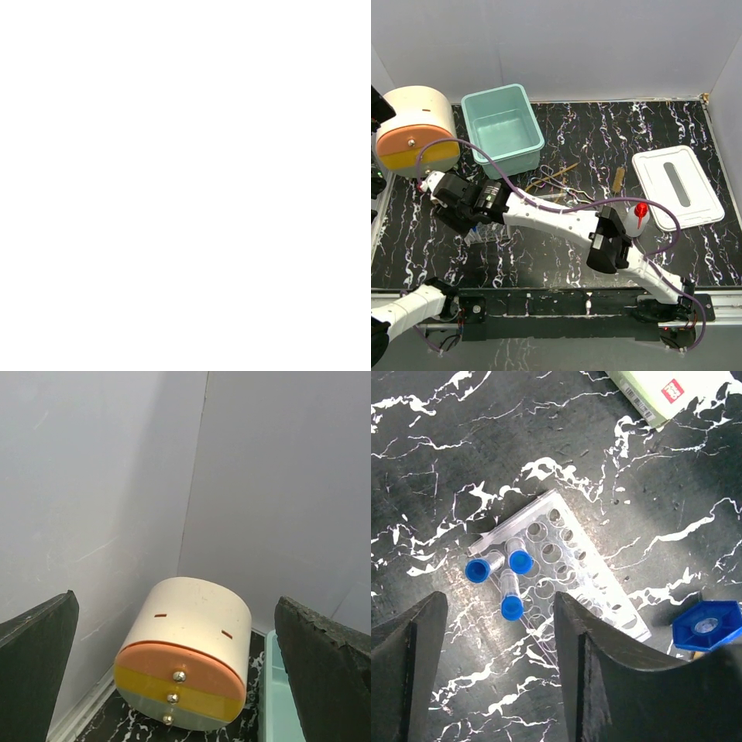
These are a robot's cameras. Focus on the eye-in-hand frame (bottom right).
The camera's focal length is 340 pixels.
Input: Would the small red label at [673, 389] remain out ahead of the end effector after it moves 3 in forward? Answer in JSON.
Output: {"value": true}
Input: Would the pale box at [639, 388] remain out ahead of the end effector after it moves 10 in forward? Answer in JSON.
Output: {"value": false}
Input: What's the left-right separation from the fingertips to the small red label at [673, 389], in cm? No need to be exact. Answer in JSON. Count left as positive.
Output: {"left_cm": -12}
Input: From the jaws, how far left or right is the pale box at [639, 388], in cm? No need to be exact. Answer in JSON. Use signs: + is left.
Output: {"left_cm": -9}
